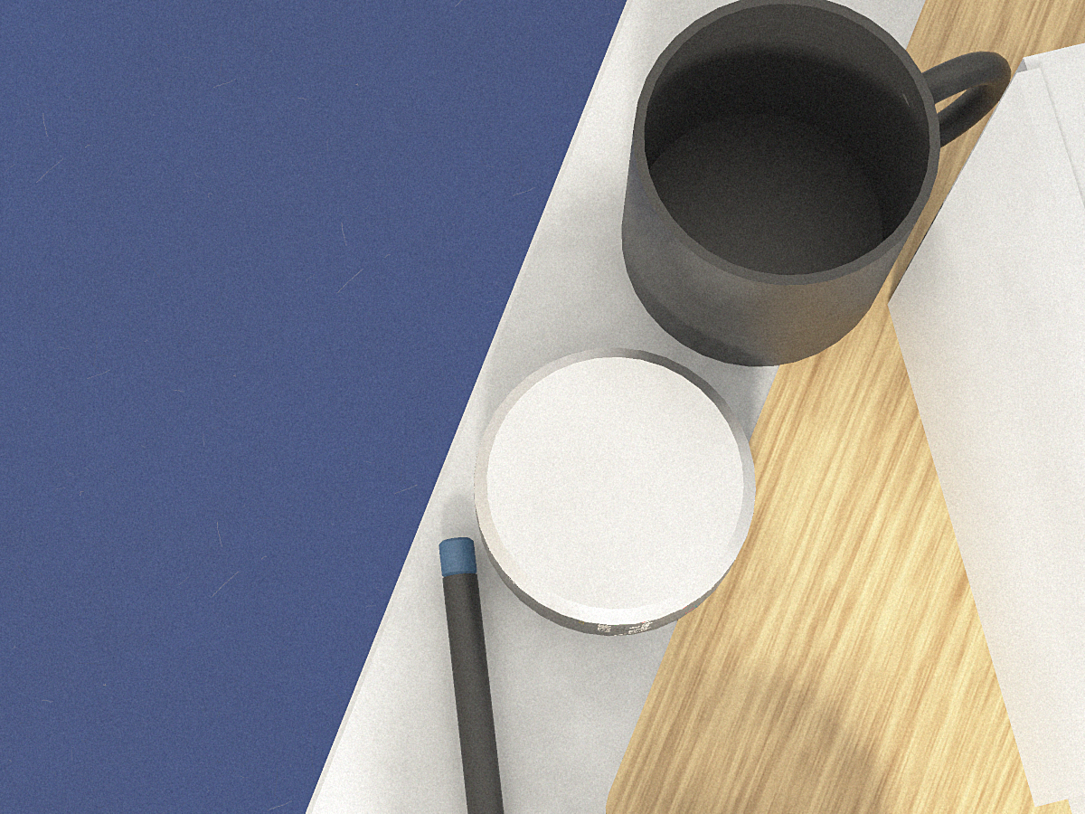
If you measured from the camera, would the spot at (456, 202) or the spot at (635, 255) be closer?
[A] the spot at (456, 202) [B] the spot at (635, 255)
[B]

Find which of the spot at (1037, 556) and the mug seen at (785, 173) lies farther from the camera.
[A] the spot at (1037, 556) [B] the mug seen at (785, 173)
[B]

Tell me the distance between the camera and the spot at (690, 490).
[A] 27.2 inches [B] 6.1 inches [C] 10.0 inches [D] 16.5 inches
[A]

